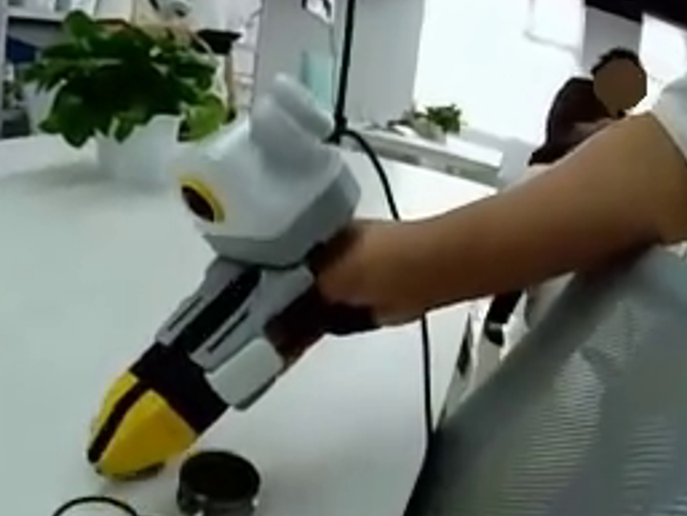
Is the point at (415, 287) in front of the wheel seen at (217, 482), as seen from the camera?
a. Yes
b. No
b
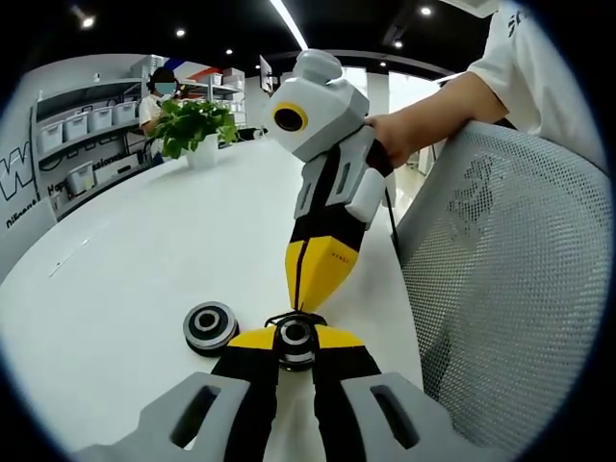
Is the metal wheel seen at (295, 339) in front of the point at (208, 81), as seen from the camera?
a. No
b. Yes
b
